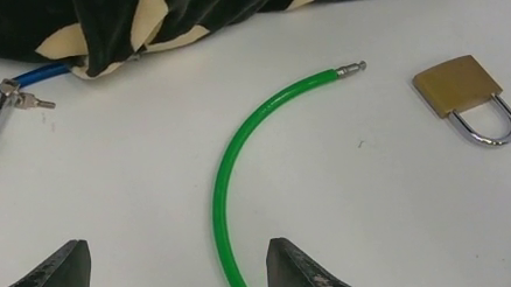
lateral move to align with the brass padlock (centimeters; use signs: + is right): +26.6
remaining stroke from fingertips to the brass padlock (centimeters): 30.0
